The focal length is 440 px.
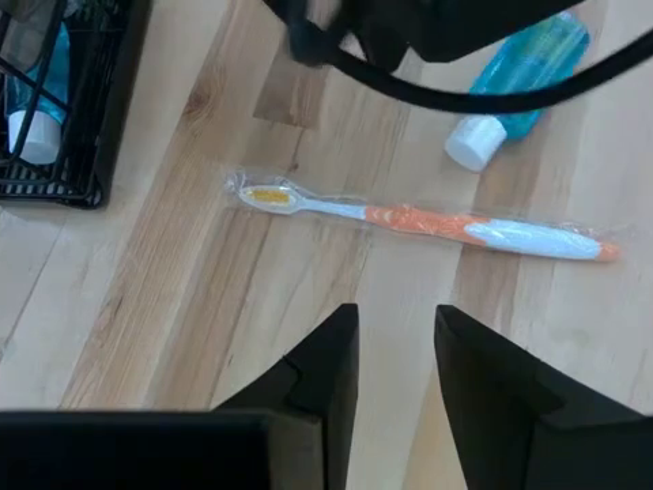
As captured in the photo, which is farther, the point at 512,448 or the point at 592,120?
the point at 592,120

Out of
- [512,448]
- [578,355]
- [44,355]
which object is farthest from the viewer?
[44,355]

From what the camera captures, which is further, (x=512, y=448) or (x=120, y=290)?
(x=120, y=290)

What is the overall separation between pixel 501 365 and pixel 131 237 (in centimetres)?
22.8

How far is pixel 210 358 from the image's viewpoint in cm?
22.2

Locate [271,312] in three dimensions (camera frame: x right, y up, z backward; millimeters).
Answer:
(-27, -34, -222)

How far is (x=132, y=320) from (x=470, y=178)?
0.190m

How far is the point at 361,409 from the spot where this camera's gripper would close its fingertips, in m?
0.109

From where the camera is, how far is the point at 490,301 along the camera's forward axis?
0.201 m

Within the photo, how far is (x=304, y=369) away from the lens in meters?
0.071

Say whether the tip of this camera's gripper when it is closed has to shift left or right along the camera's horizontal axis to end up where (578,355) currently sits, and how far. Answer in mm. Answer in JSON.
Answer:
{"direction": "right", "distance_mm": 94}

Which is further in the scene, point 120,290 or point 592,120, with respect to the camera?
point 120,290

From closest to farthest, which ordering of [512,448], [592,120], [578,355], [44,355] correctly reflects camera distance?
[512,448] < [578,355] < [592,120] < [44,355]

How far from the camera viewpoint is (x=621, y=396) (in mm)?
179

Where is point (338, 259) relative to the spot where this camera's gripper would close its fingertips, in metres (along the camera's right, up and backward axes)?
(-0.012, 0.012, -0.114)

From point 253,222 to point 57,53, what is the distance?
14.6 cm

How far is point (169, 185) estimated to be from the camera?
0.834 ft

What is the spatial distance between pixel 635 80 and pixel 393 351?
7.31 inches

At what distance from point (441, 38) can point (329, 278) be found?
0.476ft

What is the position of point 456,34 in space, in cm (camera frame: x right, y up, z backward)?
(2.7, 4.4, -9.0)

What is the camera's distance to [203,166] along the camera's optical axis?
25.3cm

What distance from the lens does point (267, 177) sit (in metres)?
0.243

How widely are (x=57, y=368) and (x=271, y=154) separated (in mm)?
159

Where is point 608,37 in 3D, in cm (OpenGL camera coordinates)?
(15.1, 11.1, -22.4)

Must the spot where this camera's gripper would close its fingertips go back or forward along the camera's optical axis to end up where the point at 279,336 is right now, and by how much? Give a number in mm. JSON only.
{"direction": "forward", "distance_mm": 110}

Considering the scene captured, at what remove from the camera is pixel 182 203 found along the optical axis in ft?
0.819

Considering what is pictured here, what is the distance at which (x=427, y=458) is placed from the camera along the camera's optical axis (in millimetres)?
190
